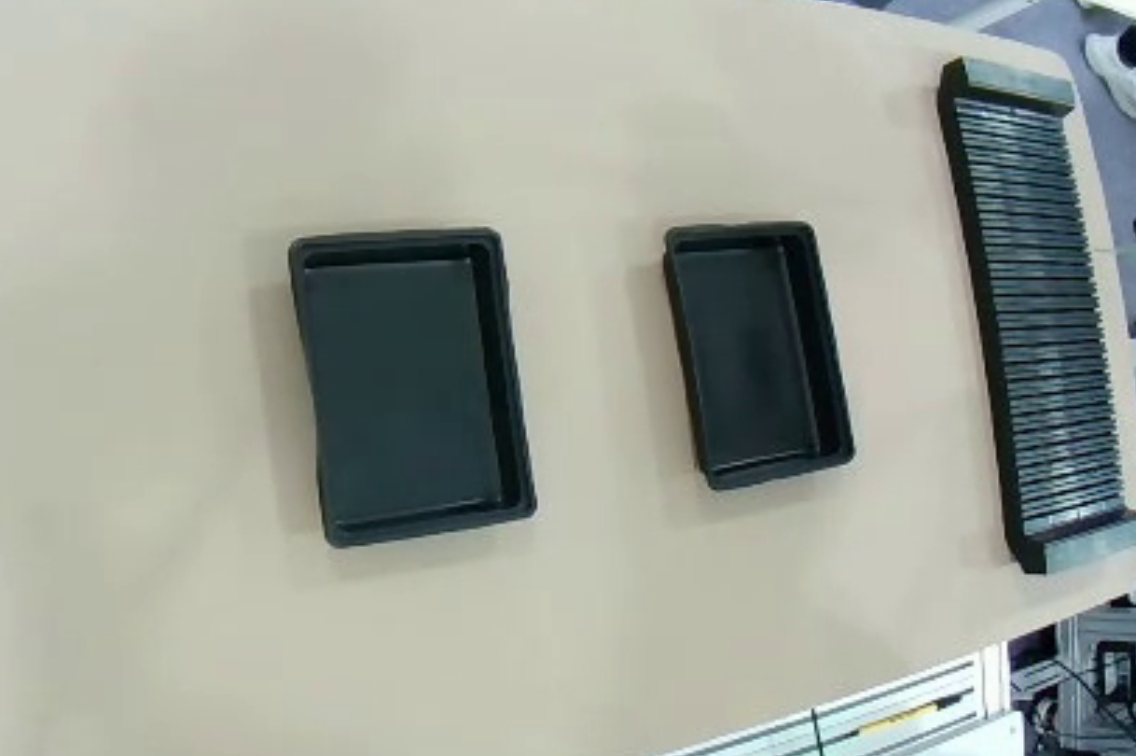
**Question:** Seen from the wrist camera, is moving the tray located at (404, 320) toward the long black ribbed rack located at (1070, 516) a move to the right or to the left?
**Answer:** right

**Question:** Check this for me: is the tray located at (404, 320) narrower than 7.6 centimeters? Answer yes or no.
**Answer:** no

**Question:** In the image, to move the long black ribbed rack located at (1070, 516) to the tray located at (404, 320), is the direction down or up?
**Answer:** up

